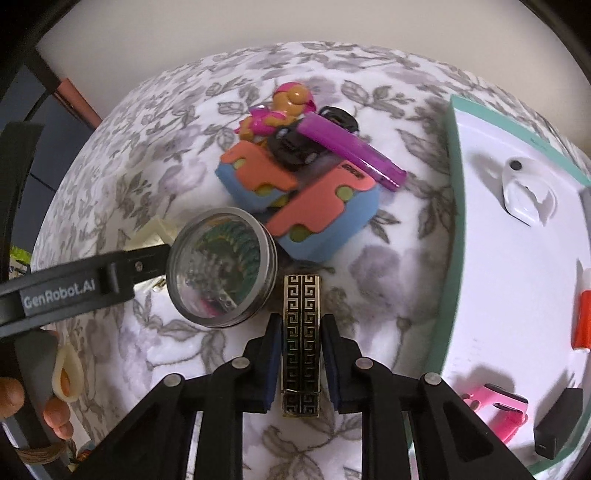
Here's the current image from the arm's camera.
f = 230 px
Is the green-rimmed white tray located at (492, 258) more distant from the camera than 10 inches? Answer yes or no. no
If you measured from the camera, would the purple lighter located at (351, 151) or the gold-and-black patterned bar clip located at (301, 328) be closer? the gold-and-black patterned bar clip
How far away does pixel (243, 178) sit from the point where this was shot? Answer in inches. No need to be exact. approximately 6 inches
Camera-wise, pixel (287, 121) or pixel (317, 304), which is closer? pixel (317, 304)
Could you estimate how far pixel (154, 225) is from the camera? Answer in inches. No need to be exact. approximately 6 inches
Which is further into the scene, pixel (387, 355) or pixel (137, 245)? pixel (137, 245)
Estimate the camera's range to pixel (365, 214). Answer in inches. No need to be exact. approximately 5 inches
